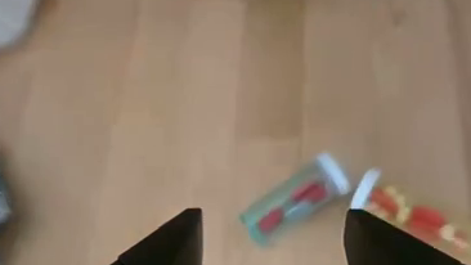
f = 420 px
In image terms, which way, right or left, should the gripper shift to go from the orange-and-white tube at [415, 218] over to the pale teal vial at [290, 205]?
Left.
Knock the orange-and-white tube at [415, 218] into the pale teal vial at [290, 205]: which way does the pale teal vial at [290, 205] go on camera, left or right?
Left.
